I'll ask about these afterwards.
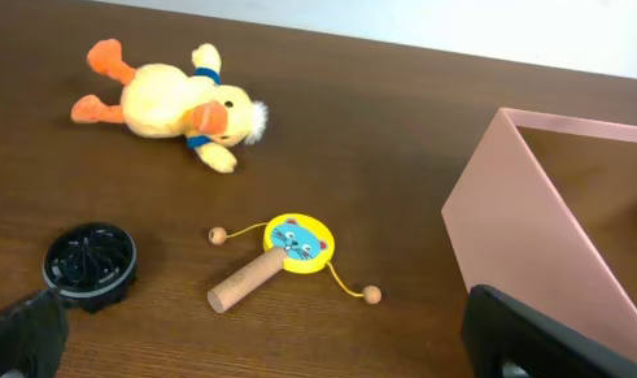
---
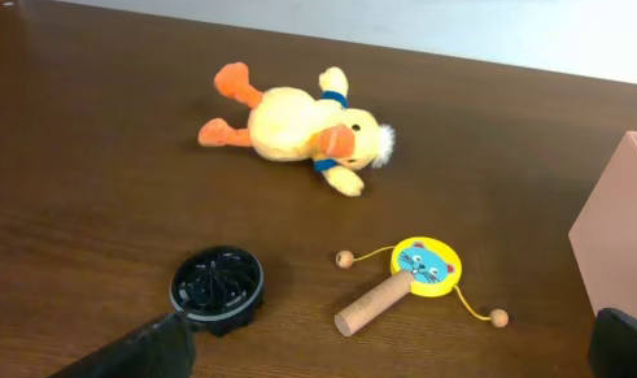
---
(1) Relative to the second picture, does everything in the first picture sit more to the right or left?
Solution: Left
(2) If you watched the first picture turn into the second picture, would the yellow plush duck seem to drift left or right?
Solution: Right
